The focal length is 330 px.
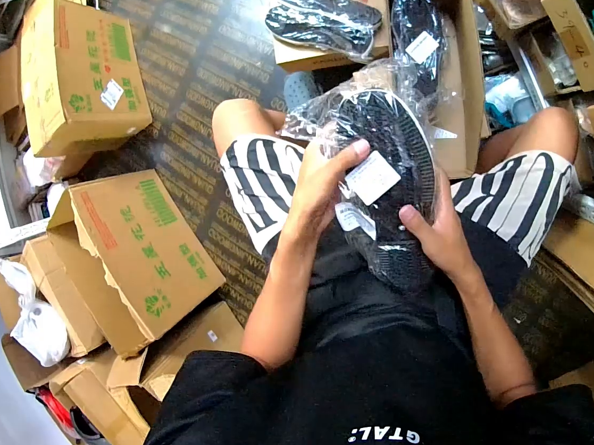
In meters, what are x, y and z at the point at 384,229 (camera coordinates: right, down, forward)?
(0.102, 0.008, 0.372)

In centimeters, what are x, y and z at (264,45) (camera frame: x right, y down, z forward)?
(-12.9, -60.9, 101.6)

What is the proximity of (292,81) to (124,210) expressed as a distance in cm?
71.2

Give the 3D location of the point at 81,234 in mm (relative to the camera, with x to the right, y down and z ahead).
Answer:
(-666, 48, 850)

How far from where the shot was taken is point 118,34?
1135 mm

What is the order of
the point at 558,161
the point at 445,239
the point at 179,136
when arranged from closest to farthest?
the point at 445,239
the point at 558,161
the point at 179,136

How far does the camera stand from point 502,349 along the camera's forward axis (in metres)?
0.349

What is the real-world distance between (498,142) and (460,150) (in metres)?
0.089

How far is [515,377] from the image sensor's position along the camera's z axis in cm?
34.1

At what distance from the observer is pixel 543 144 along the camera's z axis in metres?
0.423

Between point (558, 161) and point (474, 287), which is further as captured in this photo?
point (558, 161)

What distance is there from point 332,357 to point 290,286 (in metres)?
0.113

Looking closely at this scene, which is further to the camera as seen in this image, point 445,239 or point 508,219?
point 508,219

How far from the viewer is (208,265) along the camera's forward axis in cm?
125.3

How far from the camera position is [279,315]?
40.9 cm

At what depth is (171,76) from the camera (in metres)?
1.151

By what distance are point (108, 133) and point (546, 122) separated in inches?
51.56

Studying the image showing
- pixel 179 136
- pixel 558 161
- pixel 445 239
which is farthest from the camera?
pixel 179 136

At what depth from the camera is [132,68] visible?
115.3 centimetres

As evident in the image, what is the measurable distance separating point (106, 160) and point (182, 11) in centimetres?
77.0

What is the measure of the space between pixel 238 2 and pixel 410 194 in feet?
3.579

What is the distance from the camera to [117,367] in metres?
0.963
